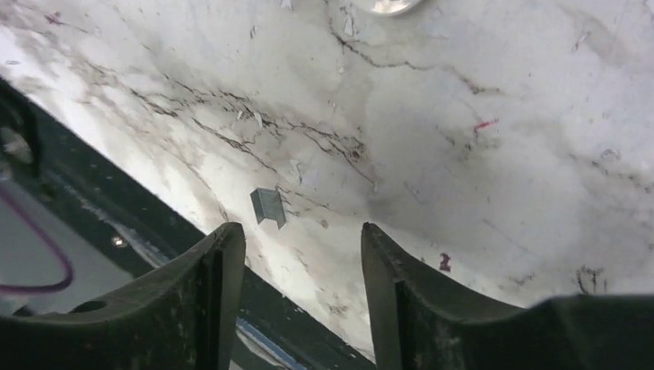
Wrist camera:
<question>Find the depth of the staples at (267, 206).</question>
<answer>I'd estimate 18.7 centimetres.</answer>
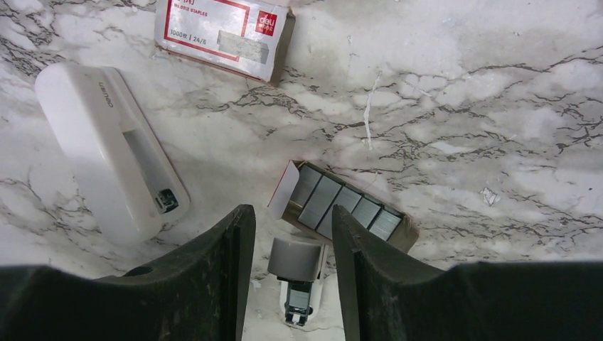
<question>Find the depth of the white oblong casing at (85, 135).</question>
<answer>I'd estimate 15.8 centimetres.</answer>
